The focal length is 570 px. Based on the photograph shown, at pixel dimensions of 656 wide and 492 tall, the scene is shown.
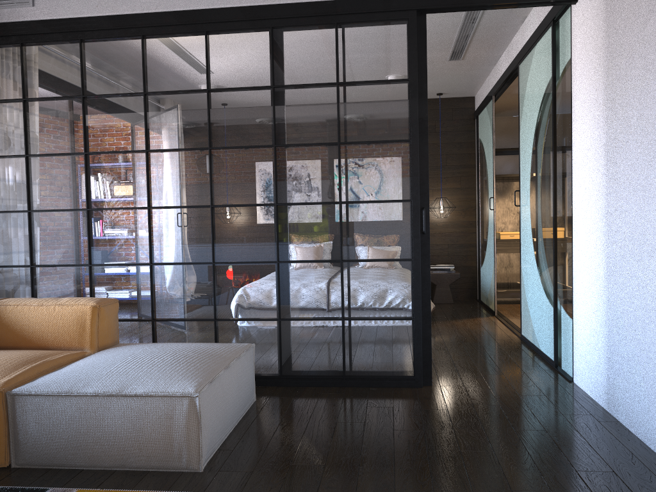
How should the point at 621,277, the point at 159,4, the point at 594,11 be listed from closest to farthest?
1. the point at 621,277
2. the point at 594,11
3. the point at 159,4

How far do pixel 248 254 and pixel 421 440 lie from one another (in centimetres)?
164

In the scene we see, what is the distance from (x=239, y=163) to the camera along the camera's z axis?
3.69m

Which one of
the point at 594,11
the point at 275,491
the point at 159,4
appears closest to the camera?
the point at 275,491

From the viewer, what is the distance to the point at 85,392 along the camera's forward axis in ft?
8.14

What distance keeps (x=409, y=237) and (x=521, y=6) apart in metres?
1.58

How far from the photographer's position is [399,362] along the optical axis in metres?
3.63

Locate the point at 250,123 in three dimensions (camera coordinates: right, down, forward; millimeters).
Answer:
(-499, -816, 3670)

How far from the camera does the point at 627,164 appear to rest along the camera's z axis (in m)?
2.77

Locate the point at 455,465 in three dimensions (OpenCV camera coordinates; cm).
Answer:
(55, 93, 244)

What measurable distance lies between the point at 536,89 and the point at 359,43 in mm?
1637

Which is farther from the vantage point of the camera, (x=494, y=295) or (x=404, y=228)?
(x=494, y=295)

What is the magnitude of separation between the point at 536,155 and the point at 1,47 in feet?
12.9

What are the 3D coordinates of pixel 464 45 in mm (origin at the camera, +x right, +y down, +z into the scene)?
(1335, -1999, 5570)

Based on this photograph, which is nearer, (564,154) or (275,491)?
(275,491)

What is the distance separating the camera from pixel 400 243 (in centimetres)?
360

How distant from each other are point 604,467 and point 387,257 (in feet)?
5.55

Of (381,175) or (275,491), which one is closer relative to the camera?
(275,491)

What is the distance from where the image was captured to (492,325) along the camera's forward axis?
572 centimetres

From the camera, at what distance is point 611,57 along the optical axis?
9.66ft

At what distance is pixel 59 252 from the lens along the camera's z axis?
12.6ft

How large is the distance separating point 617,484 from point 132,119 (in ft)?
11.1

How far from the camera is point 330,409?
3.23 meters
